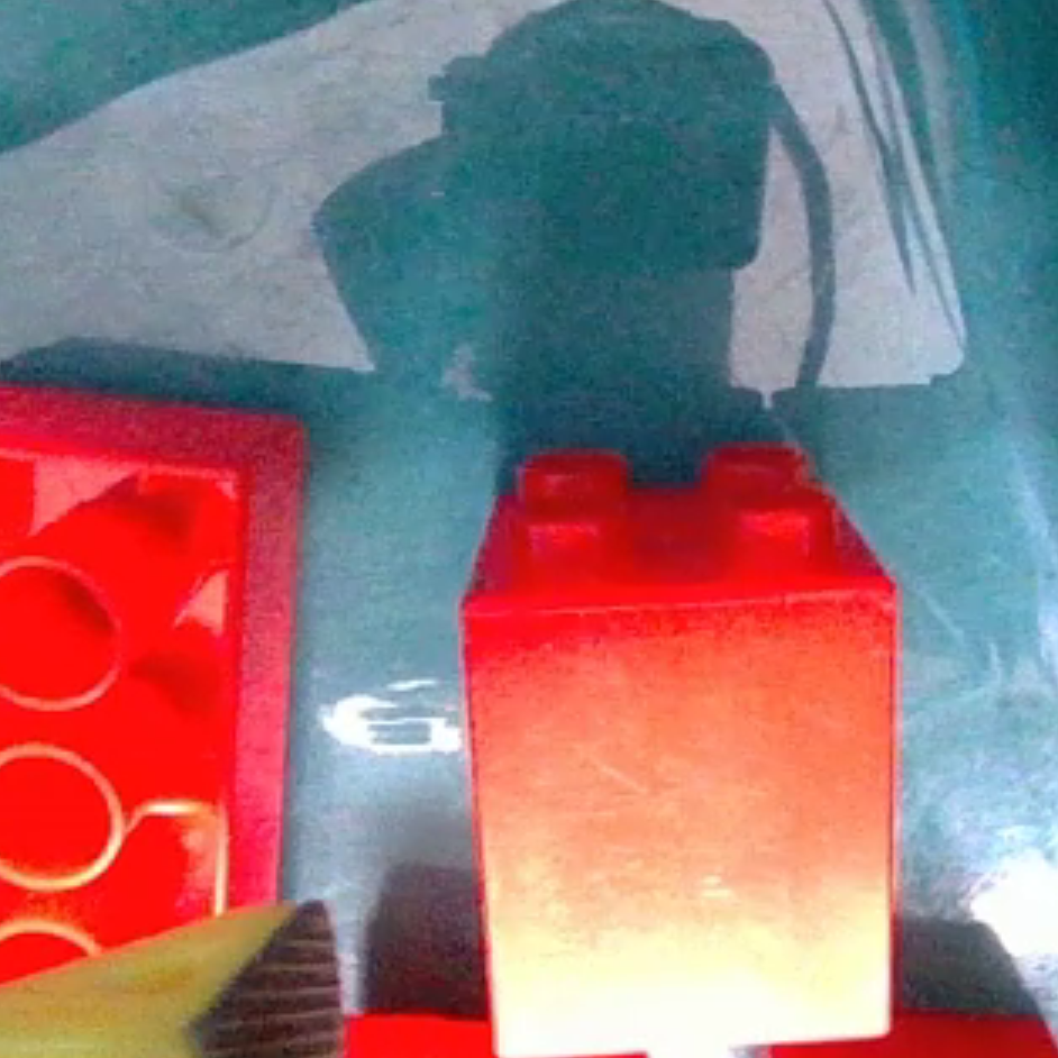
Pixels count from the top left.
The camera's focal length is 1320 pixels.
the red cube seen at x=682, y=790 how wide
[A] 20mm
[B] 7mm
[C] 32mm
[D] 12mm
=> C
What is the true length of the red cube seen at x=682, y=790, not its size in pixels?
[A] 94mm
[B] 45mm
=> B
